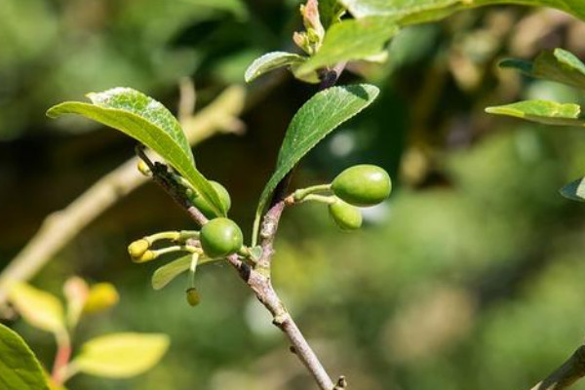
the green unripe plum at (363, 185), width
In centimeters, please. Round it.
1 centimeter
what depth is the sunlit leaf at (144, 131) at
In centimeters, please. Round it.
43 centimeters
